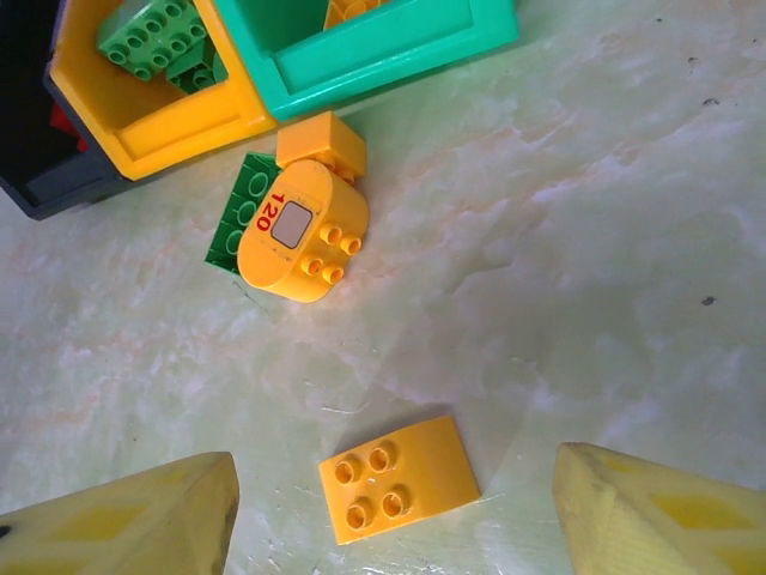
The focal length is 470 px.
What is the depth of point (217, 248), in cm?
24.6
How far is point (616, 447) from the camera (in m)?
0.15
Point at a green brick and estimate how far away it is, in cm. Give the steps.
Pixel: (259, 173)
Edges: (221, 268), (266, 154)
Span in pixels = sqrt((266 - 221)**2 + (268 - 154)**2) = 123 px
True span ~ 6.4 cm
Depth = focal length * true span / span in pixels = 470 * 6.4 / 123 = 24.5 cm
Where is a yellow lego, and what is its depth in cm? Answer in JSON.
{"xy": [408, 476], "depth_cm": 16.8}
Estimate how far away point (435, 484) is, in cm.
16.7
